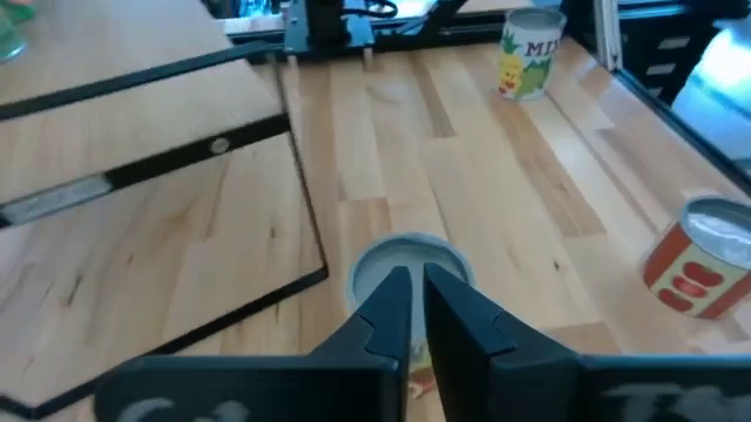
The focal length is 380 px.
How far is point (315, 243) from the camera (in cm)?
31.7
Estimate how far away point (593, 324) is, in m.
0.260
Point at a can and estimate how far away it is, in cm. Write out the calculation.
Pixel: (697, 263)
Edges: (696, 198), (696, 317)
Size in pixels = 317 - 198 = 119 px
Physical size: about 8.1 cm
Distance = focal length * physical size / size in pixels = 380 * 8.1 / 119 = 25.9 cm
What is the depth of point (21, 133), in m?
0.184
